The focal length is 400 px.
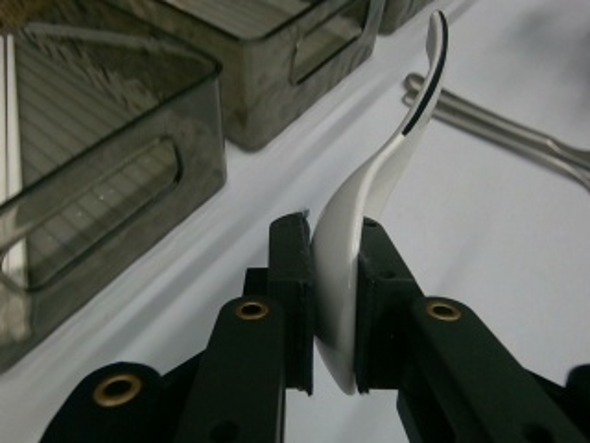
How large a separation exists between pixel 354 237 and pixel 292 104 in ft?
0.595

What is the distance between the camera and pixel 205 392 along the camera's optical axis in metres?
0.053

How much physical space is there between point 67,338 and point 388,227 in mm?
172

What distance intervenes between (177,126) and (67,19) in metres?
0.150

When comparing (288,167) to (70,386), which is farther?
(288,167)

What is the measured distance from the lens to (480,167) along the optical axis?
260 mm

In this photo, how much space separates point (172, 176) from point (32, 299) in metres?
0.079

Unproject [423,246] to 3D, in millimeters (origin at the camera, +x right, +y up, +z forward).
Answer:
(71, -14, 224)

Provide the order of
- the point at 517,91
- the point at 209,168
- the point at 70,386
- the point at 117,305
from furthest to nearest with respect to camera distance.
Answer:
the point at 517,91 > the point at 209,168 > the point at 117,305 > the point at 70,386

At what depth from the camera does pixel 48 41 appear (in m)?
0.285

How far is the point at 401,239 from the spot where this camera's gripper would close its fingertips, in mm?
123

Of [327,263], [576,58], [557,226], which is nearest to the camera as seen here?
[327,263]

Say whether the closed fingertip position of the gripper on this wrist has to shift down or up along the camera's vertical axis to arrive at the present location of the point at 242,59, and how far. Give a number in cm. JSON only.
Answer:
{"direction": "up", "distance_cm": 8.7}

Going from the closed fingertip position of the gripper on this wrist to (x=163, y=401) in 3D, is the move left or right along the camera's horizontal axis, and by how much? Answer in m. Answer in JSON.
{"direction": "left", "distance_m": 0.026}

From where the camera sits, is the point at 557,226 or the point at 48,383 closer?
the point at 48,383

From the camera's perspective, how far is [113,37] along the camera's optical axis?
222mm

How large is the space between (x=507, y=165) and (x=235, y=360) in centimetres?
25.8

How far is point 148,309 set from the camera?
0.192 metres

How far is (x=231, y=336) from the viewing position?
0.064 meters

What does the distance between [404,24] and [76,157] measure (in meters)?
0.307

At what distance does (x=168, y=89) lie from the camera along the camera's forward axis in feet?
0.711

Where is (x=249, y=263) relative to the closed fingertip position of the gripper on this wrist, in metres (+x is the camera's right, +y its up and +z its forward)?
(-0.031, -0.014, 0.096)

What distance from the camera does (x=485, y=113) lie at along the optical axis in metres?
0.283

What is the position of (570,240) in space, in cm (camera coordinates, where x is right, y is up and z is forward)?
(16.0, -1.1, 23.3)

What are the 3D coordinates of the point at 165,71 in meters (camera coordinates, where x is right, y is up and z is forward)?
(-0.068, 0.079, 0.208)

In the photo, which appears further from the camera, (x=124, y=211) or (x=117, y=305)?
(x=124, y=211)

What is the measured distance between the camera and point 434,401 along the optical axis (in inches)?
2.49
